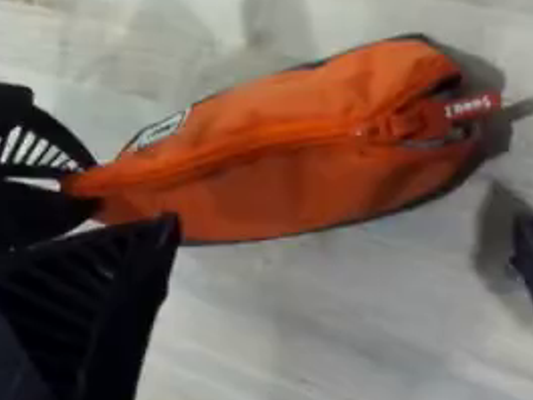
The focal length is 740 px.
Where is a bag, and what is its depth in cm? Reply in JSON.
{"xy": [320, 146], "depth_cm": 33.4}
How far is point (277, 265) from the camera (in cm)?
43.9
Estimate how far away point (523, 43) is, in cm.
37.1
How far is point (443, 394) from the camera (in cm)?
39.3
